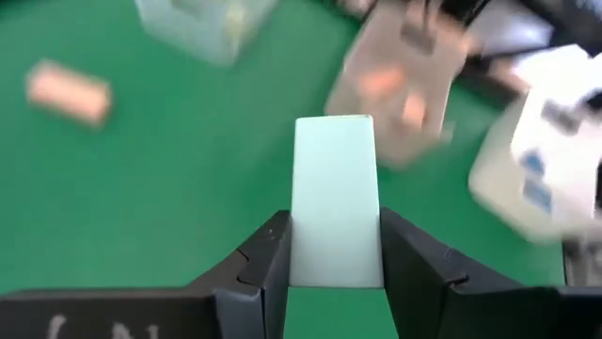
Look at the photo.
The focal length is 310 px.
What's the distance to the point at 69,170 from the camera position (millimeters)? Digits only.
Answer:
263
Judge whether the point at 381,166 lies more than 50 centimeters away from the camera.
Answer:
No
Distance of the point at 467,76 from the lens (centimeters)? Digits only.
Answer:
51.2
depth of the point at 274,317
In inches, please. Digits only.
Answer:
2.9
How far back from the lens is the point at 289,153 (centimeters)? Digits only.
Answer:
34.3
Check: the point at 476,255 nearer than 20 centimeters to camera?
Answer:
No
